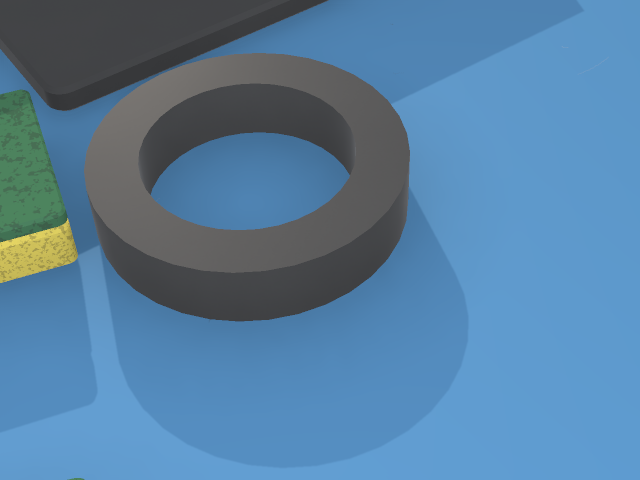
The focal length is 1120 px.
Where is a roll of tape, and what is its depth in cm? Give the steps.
Position in the image: (253, 258)
Opposite edges: (88, 197), (408, 177)
Span in the image = sqrt((408 - 88)^2 + (197 - 177)^2) = 321 px
Actual span ≈ 10.8 cm
Depth = focal length * actual span / span in the image = 1120 * 10.8 / 321 = 37.7 cm
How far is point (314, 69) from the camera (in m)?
0.423
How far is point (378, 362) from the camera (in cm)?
35.7
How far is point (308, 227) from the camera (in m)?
0.365
